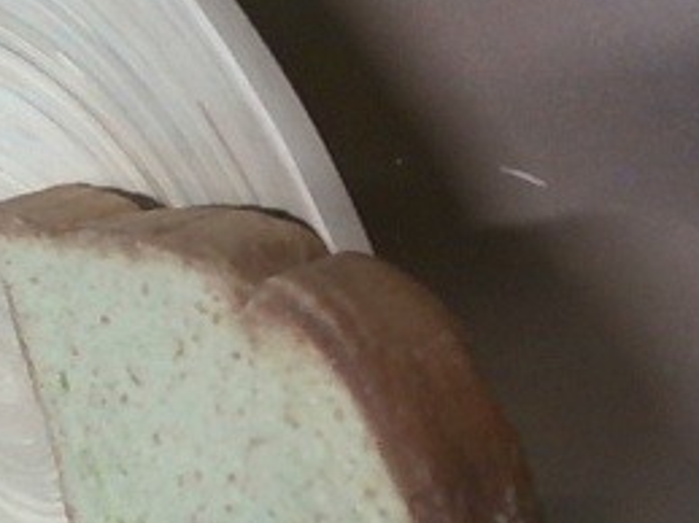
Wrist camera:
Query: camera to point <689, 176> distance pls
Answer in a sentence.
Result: Looking through the camera, point <689, 176> is about 17 cm away.
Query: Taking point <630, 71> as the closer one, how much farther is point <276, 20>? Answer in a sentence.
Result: Relative to the camera, point <276, 20> is deeper than point <630, 71> by 4 cm.
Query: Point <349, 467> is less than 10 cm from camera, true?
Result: no
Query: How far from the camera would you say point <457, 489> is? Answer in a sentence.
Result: The image puts point <457, 489> at a depth of 13 cm.
